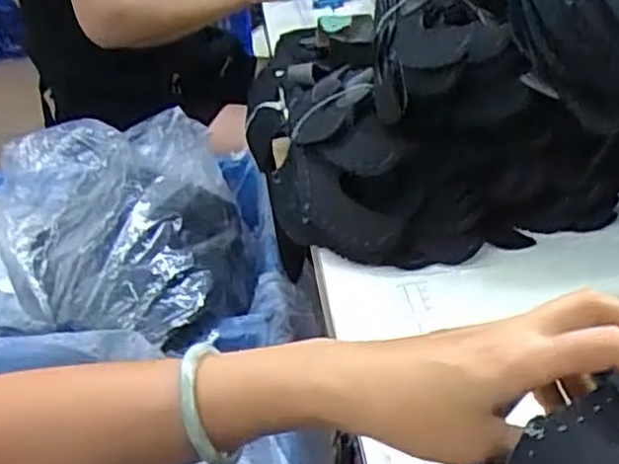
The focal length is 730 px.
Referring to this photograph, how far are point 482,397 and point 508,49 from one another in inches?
11.33

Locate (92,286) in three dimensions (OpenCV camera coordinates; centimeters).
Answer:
(-23.1, 5.8, 77.9)

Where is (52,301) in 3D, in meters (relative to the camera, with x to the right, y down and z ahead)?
(-0.286, 0.078, 0.817)

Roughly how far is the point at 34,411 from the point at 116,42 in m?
0.861

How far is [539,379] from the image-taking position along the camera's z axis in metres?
0.308

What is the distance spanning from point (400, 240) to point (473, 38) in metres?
0.150

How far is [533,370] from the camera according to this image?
12.06 inches

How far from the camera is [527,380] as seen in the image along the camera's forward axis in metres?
0.309

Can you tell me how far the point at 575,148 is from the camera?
51.4 cm

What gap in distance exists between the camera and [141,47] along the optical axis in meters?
1.170

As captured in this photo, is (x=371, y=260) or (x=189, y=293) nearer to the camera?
(x=371, y=260)

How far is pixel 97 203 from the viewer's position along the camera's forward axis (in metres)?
0.884

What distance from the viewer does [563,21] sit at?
0.487m

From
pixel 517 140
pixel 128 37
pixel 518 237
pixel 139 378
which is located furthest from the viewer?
pixel 128 37

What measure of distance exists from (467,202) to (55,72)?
1.070 meters

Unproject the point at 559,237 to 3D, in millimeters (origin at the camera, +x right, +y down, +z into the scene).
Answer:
(195, 4, 563)

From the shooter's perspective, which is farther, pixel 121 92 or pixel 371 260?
pixel 121 92

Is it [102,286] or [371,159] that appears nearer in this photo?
[371,159]

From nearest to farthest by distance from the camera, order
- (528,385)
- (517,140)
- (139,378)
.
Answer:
1. (528,385)
2. (139,378)
3. (517,140)

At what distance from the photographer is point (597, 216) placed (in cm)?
56.8

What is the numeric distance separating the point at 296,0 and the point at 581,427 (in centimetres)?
107.2

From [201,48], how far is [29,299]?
55.0cm

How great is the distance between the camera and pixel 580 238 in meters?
0.563
